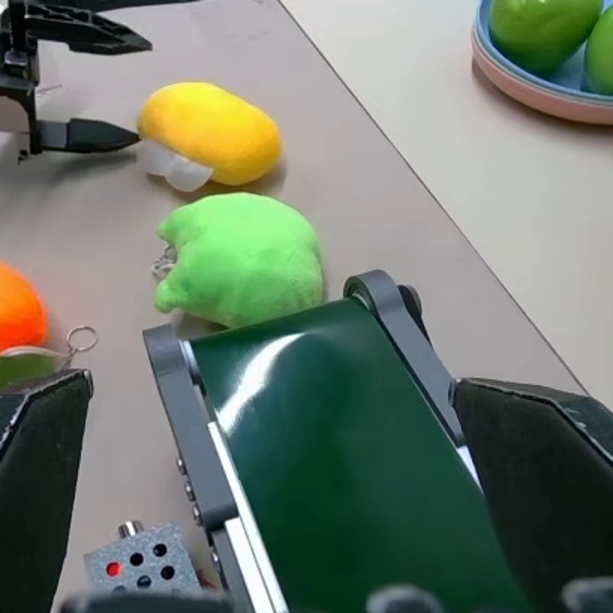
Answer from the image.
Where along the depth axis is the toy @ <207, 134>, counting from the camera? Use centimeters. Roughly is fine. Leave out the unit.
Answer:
38
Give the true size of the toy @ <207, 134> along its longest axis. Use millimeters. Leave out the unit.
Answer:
94
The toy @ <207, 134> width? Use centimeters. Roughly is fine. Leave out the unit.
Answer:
6
